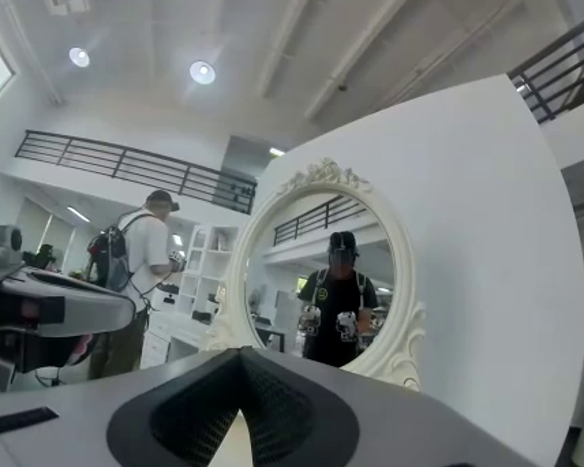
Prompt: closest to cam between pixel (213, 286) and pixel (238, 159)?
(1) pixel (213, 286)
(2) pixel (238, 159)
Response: (1)

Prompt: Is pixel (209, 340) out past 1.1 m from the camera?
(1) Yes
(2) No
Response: (2)

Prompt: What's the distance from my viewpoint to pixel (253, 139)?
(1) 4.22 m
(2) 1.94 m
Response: (1)

